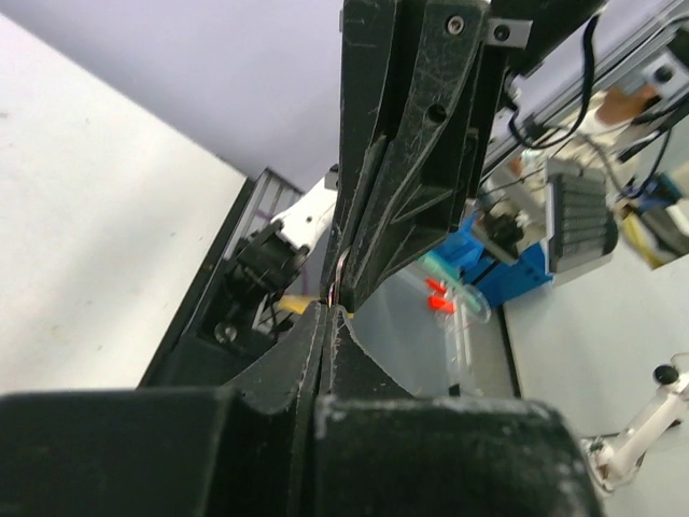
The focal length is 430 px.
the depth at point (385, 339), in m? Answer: 0.804 m.
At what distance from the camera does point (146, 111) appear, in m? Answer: 0.725 m.
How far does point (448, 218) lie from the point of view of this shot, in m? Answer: 0.203 m.
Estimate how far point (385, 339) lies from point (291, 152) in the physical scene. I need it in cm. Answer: 40.0 cm.
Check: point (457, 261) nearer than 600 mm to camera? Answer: Nope.
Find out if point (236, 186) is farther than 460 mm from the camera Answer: Yep.
